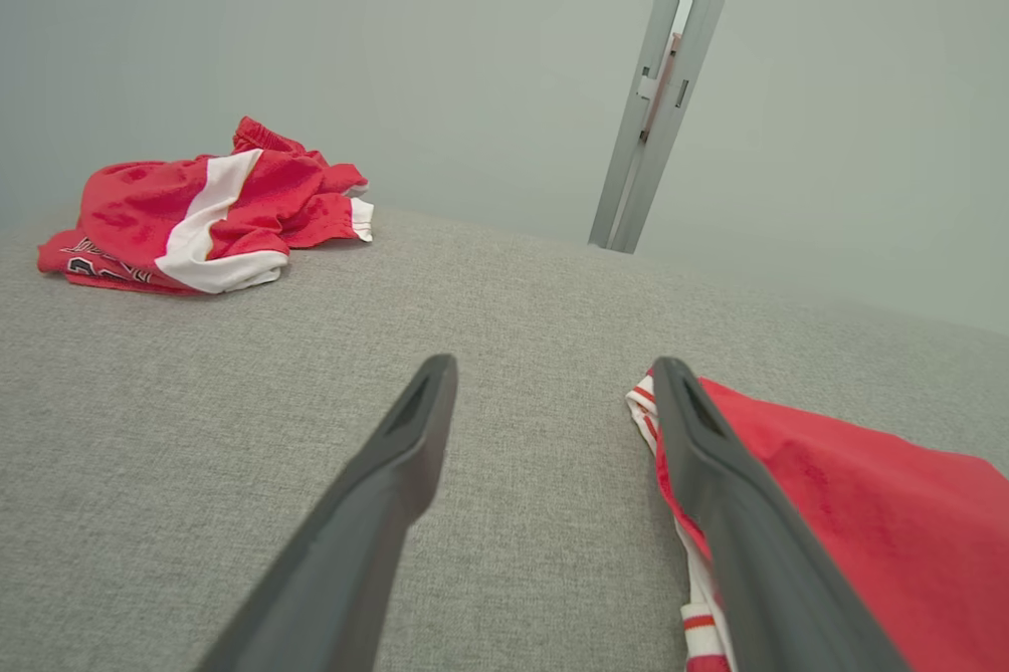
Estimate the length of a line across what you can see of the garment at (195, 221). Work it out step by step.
Real span ≈ 22.8 cm
Edge pixels: (55, 271), (353, 165)
Span in the image = √((353 − 55)² + (271 − 165)²) = 316 px
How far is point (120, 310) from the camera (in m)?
0.259
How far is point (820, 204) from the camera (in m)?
0.752
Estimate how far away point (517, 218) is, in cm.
76.4
